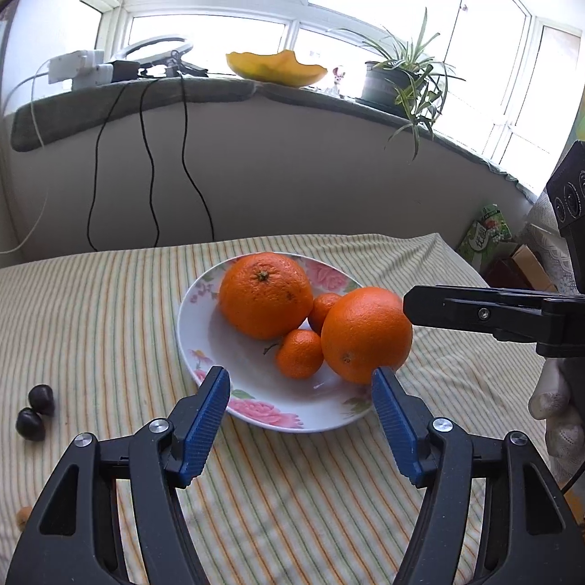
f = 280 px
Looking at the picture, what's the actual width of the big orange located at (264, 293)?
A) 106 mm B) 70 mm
B)

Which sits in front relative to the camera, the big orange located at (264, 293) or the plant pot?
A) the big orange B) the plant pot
A)

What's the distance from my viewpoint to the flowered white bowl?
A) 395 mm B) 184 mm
B)

